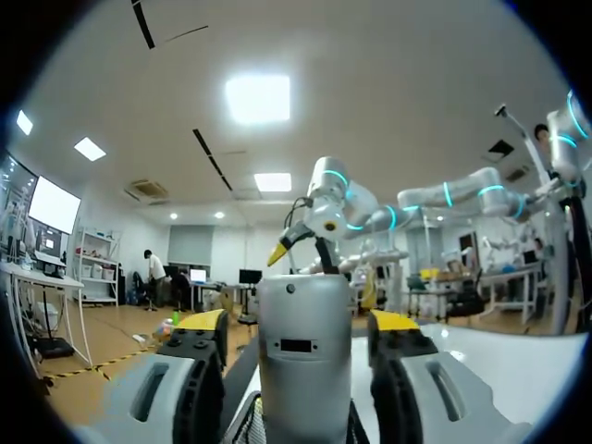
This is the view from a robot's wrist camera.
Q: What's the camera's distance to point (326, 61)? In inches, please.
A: 49.1 in
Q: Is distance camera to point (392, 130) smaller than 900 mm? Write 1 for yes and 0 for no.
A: 0
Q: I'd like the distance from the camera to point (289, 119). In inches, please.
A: 79.0 in
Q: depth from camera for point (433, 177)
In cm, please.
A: 301.8 cm
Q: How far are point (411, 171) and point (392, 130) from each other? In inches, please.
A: 45.6 in
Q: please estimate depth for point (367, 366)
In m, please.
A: 0.324 m
